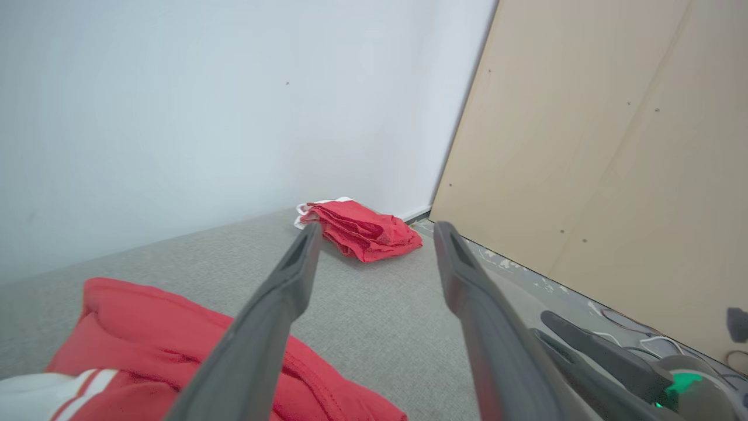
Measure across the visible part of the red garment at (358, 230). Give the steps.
Actual span ≈ 16.2 cm
Opposite edges: (309, 212), (411, 251)
Span in pixels = sqrt((411 - 309)^2 + (251 - 212)^2) = 109 px
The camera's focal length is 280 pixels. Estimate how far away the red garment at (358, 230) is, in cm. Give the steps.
Distance = focal length * actual span / span in pixels = 280 * 16.2 / 109 = 41.6 cm
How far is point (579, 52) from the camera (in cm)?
107.6
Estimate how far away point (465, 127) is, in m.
1.34
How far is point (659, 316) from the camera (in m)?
1.15
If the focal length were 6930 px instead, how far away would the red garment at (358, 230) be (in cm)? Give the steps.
Distance = focal length * actual span / span in pixels = 6930 * 16.2 / 109 = 1030.0 cm
